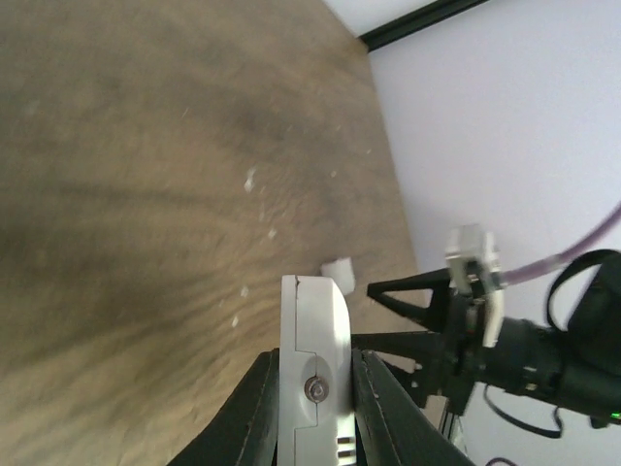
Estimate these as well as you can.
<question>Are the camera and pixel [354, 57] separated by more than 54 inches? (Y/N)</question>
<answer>N</answer>
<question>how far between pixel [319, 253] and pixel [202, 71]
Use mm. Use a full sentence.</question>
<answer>Measured point to point, pixel [319, 253] and pixel [202, 71] are 193 millimetres apart.</answer>
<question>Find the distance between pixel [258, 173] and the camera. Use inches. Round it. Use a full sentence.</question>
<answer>The distance between the lens and pixel [258, 173] is 12 inches.</answer>
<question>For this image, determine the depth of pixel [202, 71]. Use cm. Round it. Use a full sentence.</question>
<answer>Relative to the camera, pixel [202, 71] sits at a depth of 27 centimetres.</answer>
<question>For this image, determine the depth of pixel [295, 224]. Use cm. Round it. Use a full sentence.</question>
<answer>Measured from the camera, pixel [295, 224] is 35 centimetres away.</answer>
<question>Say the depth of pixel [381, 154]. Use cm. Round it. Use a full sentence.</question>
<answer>The depth of pixel [381, 154] is 68 centimetres.</answer>
